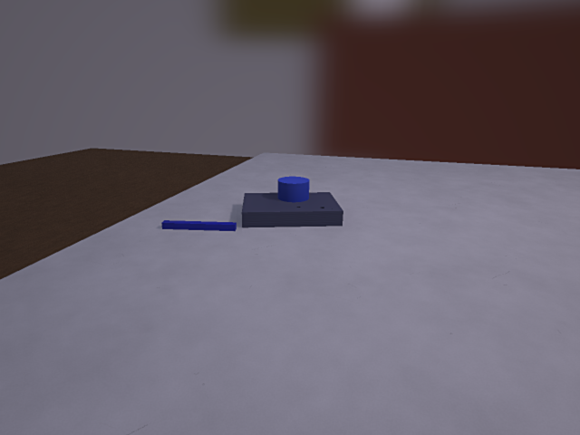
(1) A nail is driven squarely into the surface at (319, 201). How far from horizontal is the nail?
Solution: about 90 deg
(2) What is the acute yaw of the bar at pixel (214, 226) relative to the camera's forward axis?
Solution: about 88 deg
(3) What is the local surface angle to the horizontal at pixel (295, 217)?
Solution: about 90 deg
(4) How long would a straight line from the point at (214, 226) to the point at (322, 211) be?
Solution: about 13 cm
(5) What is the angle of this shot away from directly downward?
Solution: about 71 deg
